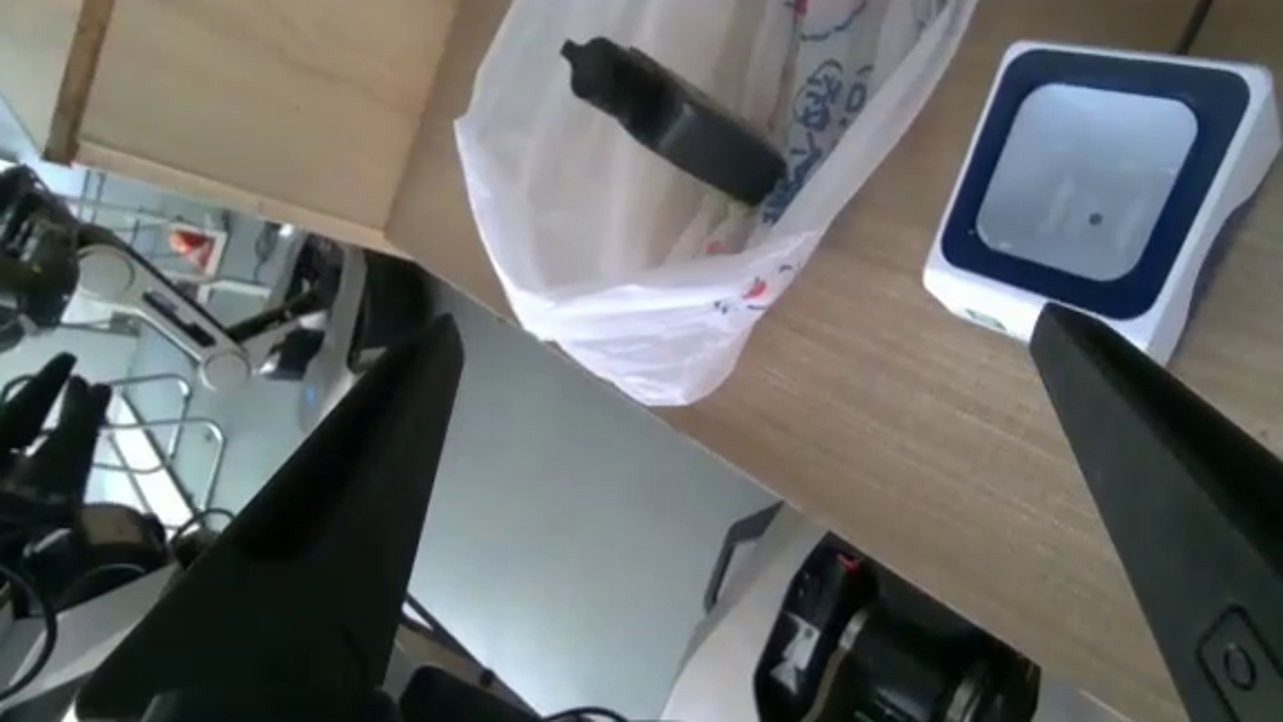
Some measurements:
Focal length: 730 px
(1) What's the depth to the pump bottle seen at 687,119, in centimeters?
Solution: The pump bottle seen at 687,119 sits about 36.9 cm away.
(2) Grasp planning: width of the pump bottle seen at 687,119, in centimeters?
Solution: I'd say 3.7 cm.
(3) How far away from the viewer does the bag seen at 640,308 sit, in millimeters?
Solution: I'd say 348 mm.
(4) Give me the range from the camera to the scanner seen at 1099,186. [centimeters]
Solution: Somewhere near 27.5 cm.
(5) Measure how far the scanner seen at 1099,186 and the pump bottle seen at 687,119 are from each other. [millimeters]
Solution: About 191 mm, straight-line.
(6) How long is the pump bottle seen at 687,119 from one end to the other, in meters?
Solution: 0.141 m or so.
